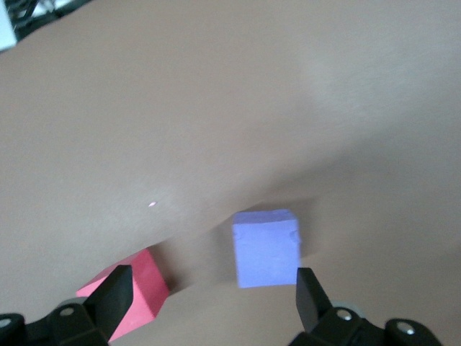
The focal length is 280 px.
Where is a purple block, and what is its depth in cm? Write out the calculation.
Position in the image: (264, 248)
Endpoints: (234, 250), (300, 245)
Size in pixels = √((300 - 234)² + (250 - 245)²) = 66 px
True size ≈ 6.3 cm
Distance = focal length × true size / size in pixels = 280 × 6.3 / 66 = 26.7 cm
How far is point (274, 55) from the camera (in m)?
0.314
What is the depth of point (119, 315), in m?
0.134
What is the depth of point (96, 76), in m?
0.322
